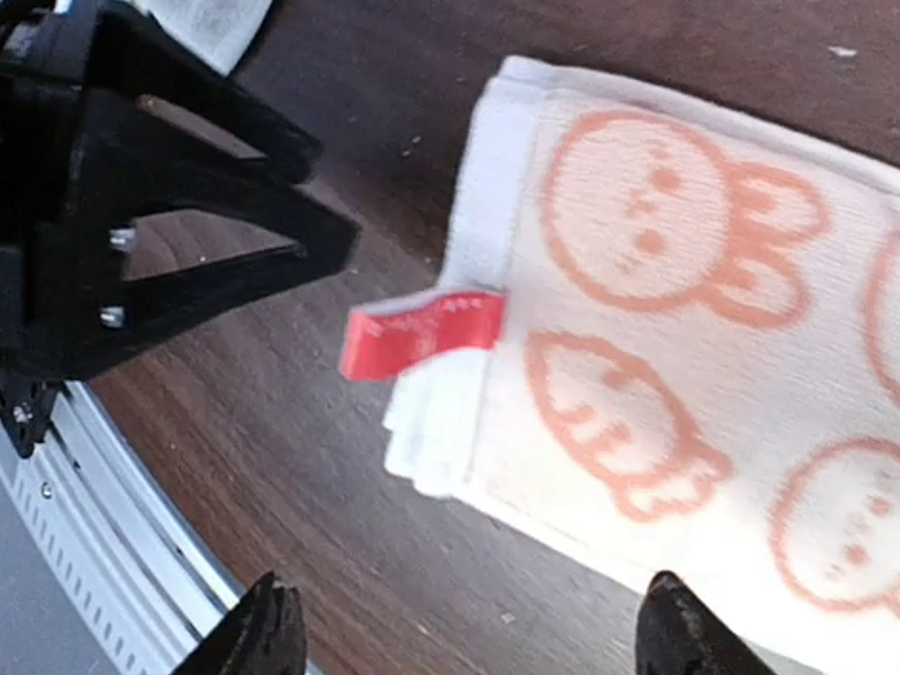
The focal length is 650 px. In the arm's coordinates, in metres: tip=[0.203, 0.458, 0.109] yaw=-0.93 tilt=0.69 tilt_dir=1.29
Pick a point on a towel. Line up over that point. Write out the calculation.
Towel: pixel (765, 381)
Going straight down, the gripper lands at: (607, 491)
Gap right in the image ≈ 0.044 m
Gap up in the image ≈ 0.030 m
Image right, in the arm's axes = (cos(yaw), sin(yaw)) = (cos(-0.93), sin(-0.93)) = (0.598, -0.802)
Image up, in the arm's axes = (-sin(yaw), cos(yaw)) = (0.802, 0.598)
Move = gap right × image right + gap up × image up = 0.044 × (0.598, -0.802) + 0.030 × (0.802, 0.598) = (0.050, -0.017) m
New position = tip + move = (0.203, 0.458) + (0.050, -0.017) = (0.253, 0.441) m
Length of the move = √(0.050² + (-0.017)²) = 0.053 m
Lined up already (within 0.02 m)? 0.053 ≥ 0.02, so no
